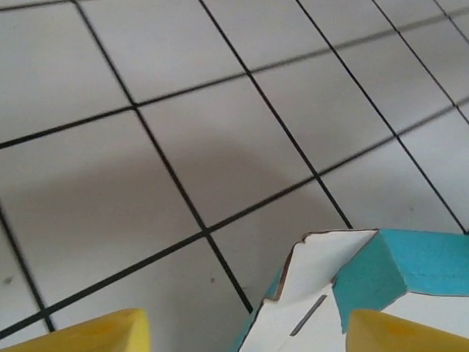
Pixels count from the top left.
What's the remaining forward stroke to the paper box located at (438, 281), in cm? The paper box located at (438, 281) is 4.2cm ahead.
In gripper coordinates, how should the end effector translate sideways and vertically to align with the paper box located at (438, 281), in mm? You'd move 68mm right and 21mm down.
